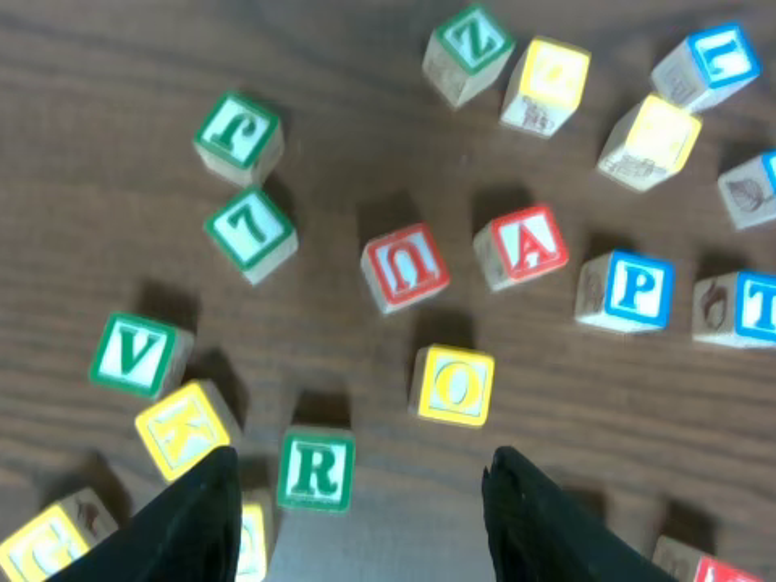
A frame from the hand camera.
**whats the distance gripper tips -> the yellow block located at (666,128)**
The fingertips are 242 millimeters from the yellow block located at (666,128).

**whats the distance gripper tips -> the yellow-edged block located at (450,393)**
The fingertips are 136 millimeters from the yellow-edged block located at (450,393).

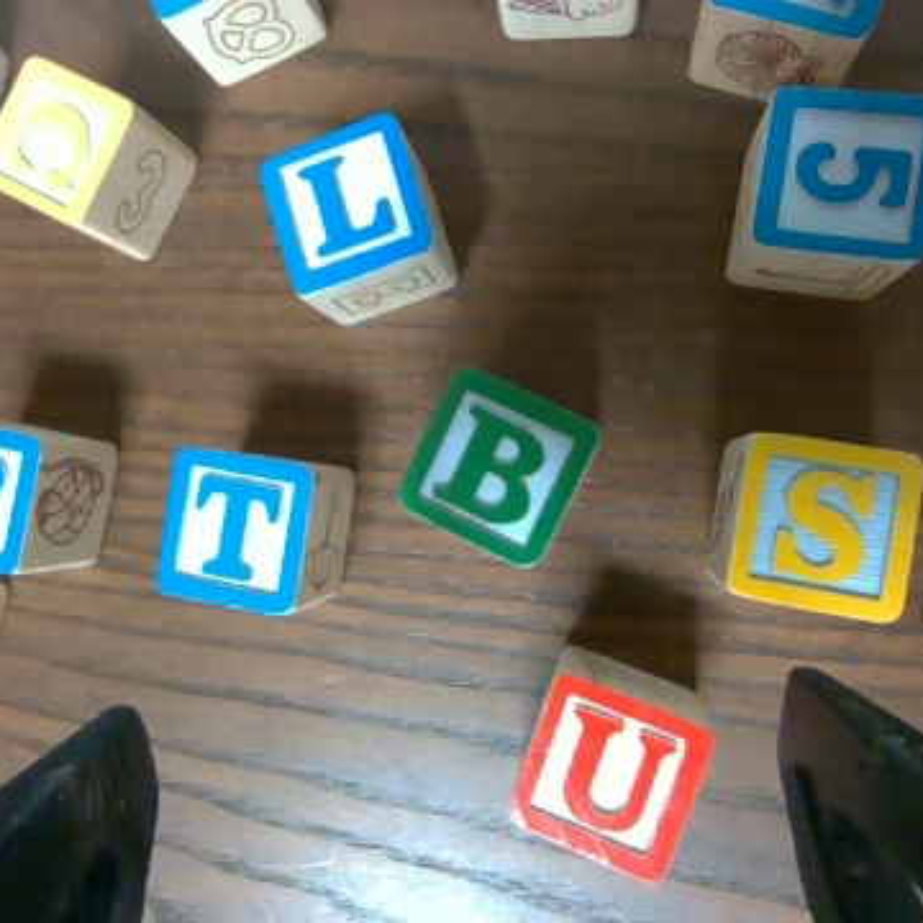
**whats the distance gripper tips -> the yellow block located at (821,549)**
The fingertips are 87 millimeters from the yellow block located at (821,549).

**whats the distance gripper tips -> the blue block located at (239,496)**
The fingertips are 86 millimeters from the blue block located at (239,496).

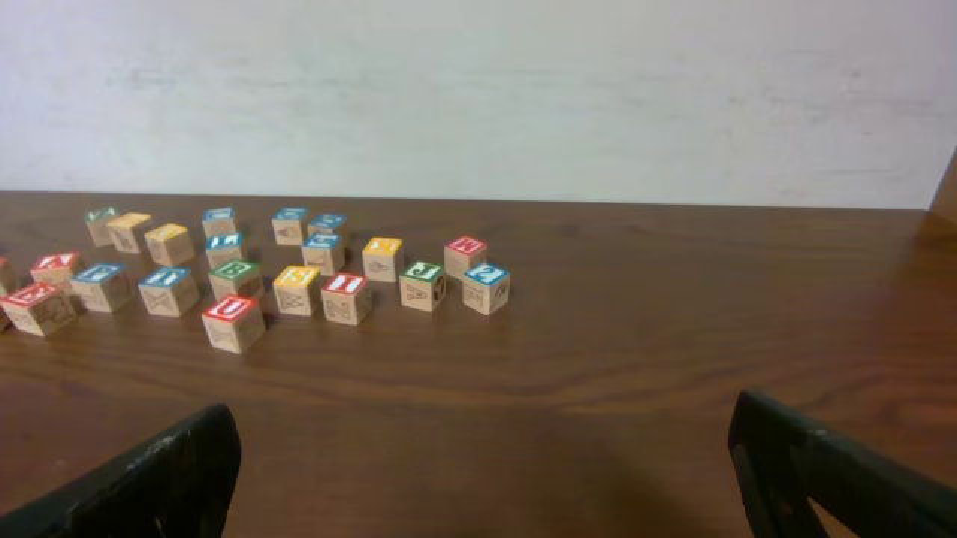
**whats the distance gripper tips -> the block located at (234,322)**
The fingertips are 312 millimeters from the block located at (234,322).

